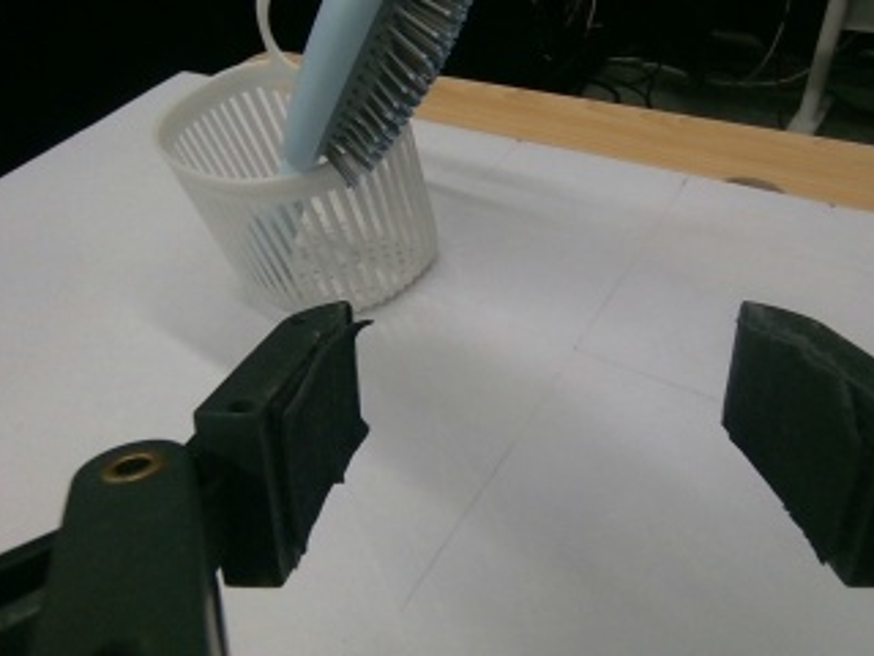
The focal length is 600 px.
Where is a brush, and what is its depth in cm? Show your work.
Pixel: (383, 42)
Endpoints: (305, 59), (421, 98)
Apparent size = √((421 − 305)² + (98 − 59)²) = 122 px
Real size ≈ 4.0 cm
Distance = focal length × real size / apparent size = 600 × 4.0 / 122 = 19.7 cm
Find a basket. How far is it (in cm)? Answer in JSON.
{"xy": [326, 241], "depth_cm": 27.5}
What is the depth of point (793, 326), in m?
0.090
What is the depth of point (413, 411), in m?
0.268
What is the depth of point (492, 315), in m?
0.301
